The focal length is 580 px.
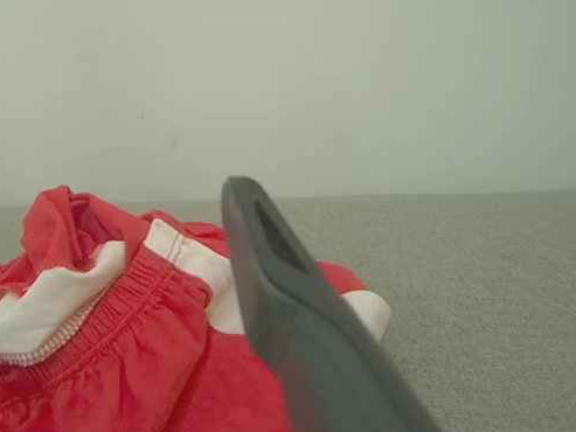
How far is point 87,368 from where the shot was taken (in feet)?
0.754

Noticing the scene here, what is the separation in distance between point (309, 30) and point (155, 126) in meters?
0.186

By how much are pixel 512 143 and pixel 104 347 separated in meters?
0.491

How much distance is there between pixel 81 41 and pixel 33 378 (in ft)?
1.401

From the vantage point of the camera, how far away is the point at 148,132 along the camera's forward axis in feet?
1.997

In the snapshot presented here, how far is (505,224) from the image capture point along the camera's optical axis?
43.7 cm

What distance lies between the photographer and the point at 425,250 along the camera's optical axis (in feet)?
1.303

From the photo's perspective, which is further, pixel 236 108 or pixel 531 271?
pixel 236 108

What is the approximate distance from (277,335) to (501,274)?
31.3 cm

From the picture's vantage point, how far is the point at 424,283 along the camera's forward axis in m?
0.364

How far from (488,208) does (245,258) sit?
40.1cm

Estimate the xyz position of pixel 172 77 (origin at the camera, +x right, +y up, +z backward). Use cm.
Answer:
(-11.7, 14.2, -58.2)

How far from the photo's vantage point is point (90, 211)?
26.8 cm

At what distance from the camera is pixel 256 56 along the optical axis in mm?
574

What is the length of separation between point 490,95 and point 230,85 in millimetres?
240

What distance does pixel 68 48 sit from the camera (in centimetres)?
56.4

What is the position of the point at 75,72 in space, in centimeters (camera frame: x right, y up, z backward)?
(-22.4, 15.1, -57.6)

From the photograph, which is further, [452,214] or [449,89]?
[449,89]

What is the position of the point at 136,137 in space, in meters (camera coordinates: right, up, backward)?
(-0.163, 0.083, -0.612)

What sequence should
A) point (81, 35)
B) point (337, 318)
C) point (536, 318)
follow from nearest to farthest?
point (337, 318) → point (536, 318) → point (81, 35)

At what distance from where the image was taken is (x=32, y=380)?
9.21 inches

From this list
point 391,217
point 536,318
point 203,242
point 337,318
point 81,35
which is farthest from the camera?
point 81,35

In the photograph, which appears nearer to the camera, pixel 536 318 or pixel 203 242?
pixel 203 242
